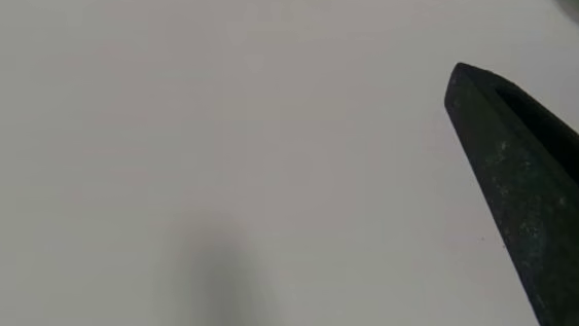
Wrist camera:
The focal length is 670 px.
Seen from the camera, the spot at (26, 138) lies at a depth of 8.5 in.
The spot at (571, 138) sits 4.2 in from the camera.
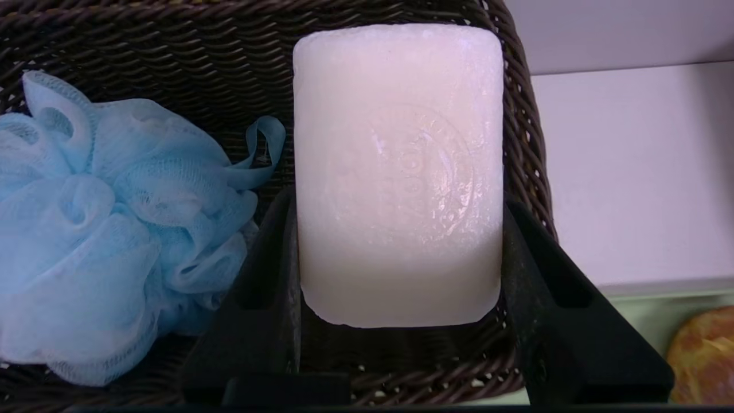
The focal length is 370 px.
Seen from the camera, the soap at (399, 171) lies at a depth of 4.1 in.
The spot at (128, 339) sits 5.8 in from the camera.
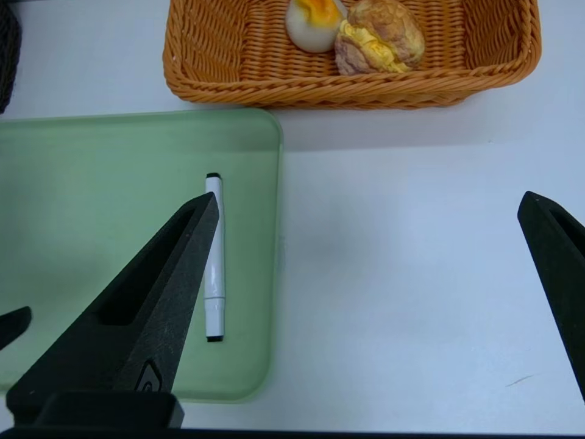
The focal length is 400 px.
Seen from the camera, the cream puff at (381, 36) lies at a depth of 12.1 in.
The spot at (279, 35) sits 16.2 in from the camera.
